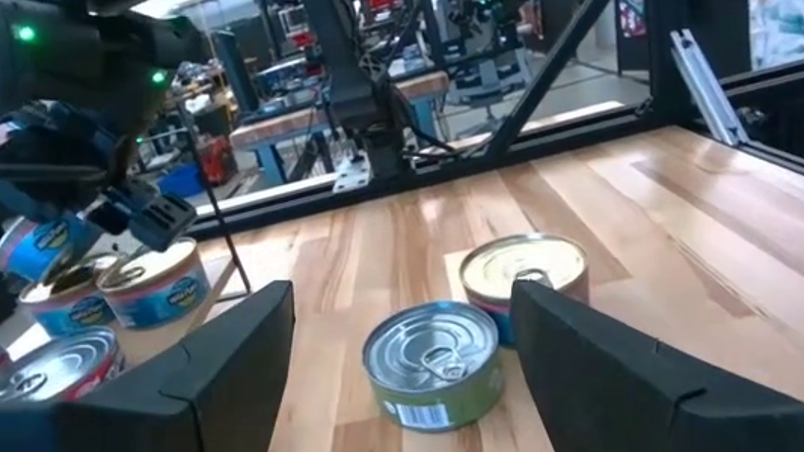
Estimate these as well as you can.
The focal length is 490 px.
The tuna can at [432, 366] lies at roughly 28.5 centimeters from the camera.
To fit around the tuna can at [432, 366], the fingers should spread 7.5 centimeters.
